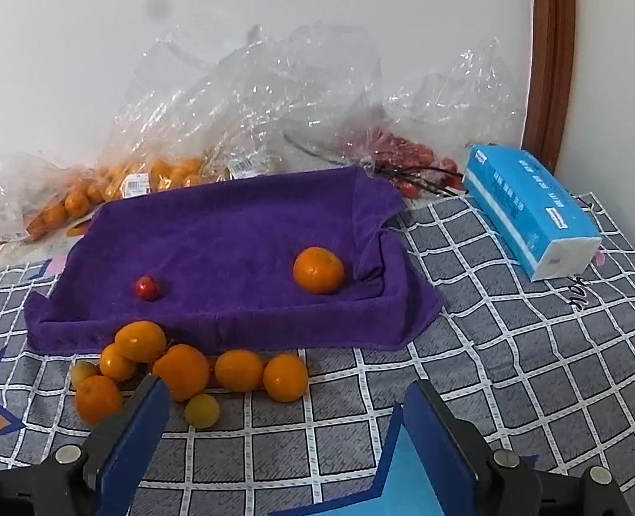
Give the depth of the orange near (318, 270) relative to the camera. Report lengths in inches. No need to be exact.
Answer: around 12in
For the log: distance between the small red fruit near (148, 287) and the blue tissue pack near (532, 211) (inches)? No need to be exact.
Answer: around 14in
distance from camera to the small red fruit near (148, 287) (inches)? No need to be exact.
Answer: around 12in
